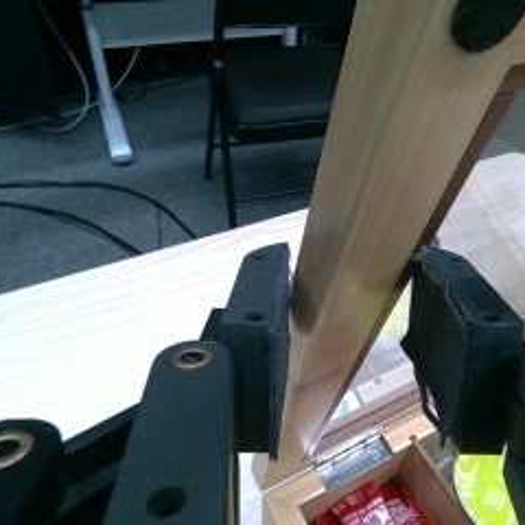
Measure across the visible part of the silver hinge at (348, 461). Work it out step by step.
Actual size ≈ 3.6 cm
Edges: (320, 478), (383, 442)
Apparent size = √((383 - 320)² + (478 - 442)²) = 73 px
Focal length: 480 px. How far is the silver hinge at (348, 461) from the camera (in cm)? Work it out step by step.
Distance from the camera = focal length · actual size / apparent size = 480 · 3.6 / 73 = 23.7 cm
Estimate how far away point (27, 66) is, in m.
1.463
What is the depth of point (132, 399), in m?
0.324
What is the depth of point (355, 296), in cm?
9.7
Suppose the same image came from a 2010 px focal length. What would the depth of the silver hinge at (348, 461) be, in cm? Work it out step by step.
Distance from the camera = focal length · actual size / apparent size = 2010 · 3.6 / 73 = 99.1 cm
